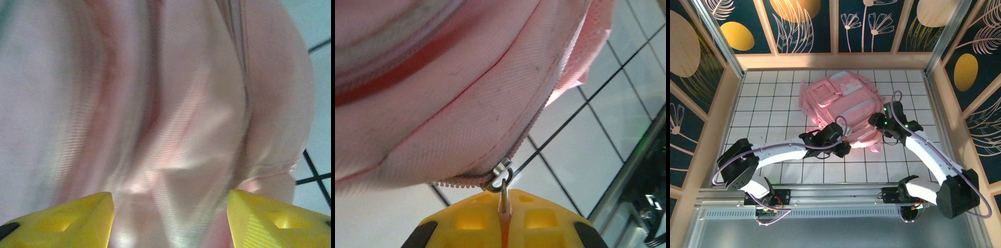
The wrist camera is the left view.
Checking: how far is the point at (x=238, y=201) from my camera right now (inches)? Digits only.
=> 3.1
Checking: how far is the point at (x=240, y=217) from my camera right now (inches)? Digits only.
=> 3.1
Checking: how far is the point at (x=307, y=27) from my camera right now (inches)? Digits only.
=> 6.7
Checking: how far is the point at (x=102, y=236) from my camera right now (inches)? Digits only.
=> 3.2
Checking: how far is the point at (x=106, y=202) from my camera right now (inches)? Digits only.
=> 3.4
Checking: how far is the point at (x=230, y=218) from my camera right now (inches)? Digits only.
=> 3.5
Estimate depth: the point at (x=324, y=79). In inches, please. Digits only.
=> 6.5
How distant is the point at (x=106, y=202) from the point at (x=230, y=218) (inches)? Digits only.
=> 2.1
